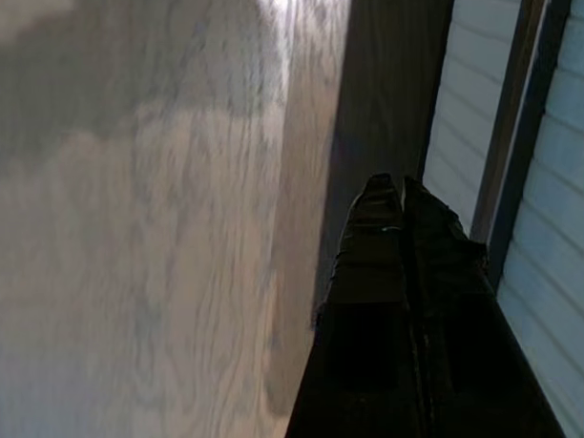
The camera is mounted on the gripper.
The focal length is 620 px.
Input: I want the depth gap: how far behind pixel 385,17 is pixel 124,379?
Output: ~0.11 meters.
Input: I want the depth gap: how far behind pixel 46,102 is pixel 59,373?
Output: ~0.10 meters.
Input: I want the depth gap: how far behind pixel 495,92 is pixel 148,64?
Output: ~0.20 meters.
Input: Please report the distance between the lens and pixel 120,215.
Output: ~0.55 meters.
